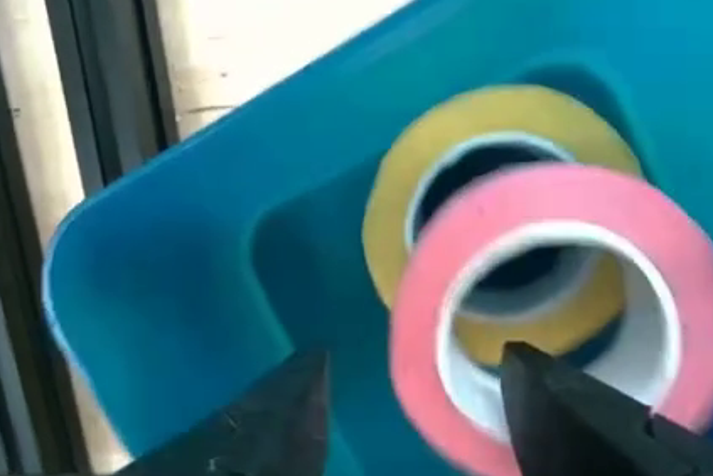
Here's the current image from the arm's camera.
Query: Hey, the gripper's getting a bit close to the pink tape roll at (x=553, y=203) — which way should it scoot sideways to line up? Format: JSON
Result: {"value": "right"}
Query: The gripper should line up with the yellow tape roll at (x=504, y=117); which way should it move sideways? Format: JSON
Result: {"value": "right"}
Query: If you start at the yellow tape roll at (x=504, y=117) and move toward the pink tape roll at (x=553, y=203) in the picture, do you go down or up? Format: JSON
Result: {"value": "down"}
